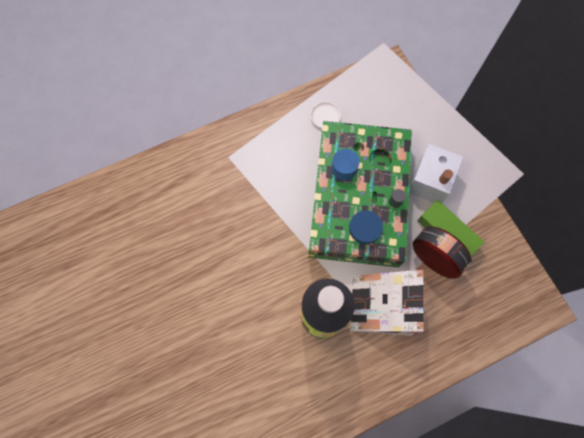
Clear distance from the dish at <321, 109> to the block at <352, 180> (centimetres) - 1.1 centimeters
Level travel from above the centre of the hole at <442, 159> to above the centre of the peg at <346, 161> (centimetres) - 15.6 centimeters
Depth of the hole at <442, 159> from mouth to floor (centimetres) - 1.1 centimeters
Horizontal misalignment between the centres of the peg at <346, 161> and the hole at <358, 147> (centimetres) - 4.4 centimeters
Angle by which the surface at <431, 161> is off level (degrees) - 0°
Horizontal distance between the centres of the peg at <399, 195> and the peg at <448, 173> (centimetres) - 8.5 centimeters
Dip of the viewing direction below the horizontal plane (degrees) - 72°
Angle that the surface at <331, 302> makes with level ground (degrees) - 0°
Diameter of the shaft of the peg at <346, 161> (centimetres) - 4.1 centimeters
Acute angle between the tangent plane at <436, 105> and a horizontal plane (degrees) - 0°
